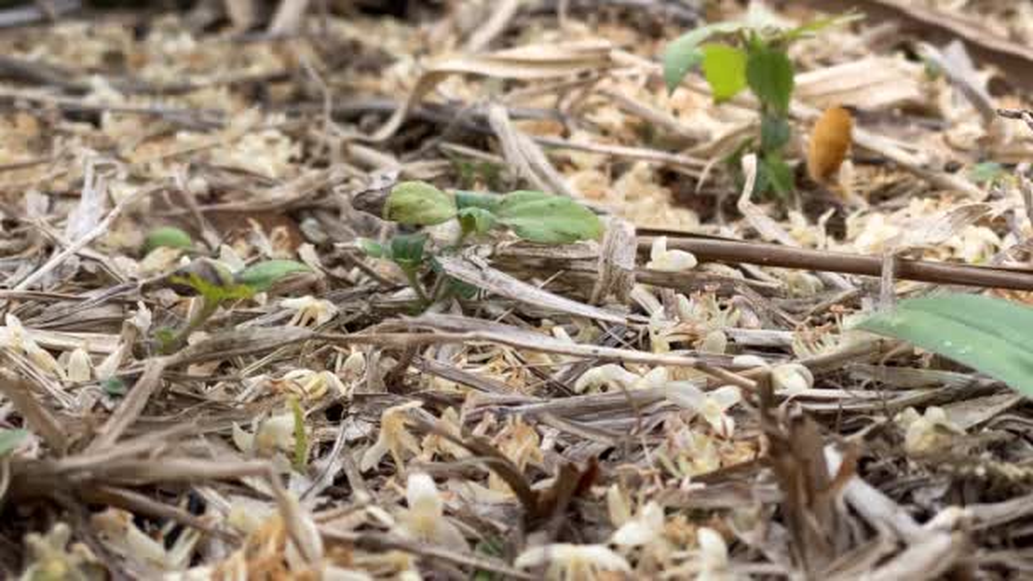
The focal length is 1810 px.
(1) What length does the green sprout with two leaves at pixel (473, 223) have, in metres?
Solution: Around 0.059 metres long.
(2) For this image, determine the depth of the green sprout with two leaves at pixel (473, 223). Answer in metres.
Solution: Roughly 0.452 metres.
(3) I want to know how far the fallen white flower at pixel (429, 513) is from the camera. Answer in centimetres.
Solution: 38.1 centimetres, roughly.
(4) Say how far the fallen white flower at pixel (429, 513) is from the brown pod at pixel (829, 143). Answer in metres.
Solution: My estimate is 0.244 metres.
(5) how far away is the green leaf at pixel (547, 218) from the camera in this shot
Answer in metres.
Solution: Close to 0.451 metres.
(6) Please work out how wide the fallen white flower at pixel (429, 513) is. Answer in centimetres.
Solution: About 1.1 centimetres.
